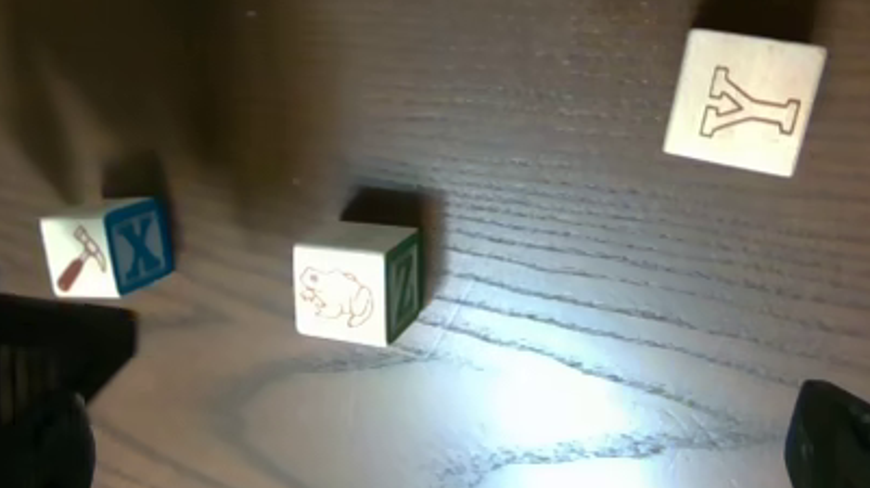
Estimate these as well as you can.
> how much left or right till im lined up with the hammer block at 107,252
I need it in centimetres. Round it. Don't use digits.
left by eleven centimetres
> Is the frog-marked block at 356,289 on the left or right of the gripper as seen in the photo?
left
